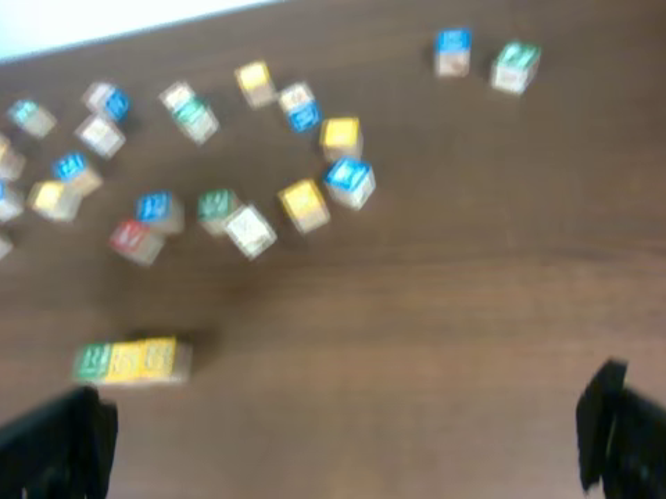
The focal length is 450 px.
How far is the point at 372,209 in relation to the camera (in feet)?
1.399

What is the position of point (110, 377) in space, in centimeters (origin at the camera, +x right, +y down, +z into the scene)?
(-18.7, 10.8, 37.3)

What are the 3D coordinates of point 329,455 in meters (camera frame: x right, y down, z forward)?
(-0.003, 0.155, 0.339)

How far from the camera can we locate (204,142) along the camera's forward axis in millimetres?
516

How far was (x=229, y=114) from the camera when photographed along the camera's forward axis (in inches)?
20.83

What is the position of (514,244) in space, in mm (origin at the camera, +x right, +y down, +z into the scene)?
(153, -4, 383)

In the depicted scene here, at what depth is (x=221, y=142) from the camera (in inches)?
20.08

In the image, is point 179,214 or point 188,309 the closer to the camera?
point 188,309

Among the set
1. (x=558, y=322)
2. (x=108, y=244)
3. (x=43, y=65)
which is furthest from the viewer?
(x=43, y=65)

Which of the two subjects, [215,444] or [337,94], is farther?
[337,94]

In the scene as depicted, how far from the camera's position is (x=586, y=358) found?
1.089 ft

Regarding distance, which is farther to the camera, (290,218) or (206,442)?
(290,218)

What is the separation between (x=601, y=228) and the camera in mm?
373

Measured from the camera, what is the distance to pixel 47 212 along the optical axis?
19.57 inches

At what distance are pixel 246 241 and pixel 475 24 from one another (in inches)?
14.34

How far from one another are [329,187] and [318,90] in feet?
0.457

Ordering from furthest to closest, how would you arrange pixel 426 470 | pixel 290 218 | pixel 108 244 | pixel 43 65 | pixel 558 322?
pixel 43 65 → pixel 108 244 → pixel 290 218 → pixel 558 322 → pixel 426 470

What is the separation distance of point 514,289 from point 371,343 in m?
0.123

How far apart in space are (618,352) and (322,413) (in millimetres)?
223

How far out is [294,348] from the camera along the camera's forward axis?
0.382 m

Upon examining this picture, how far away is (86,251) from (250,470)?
295 millimetres

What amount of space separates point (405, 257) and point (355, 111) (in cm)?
18.5

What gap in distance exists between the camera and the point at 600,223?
376mm
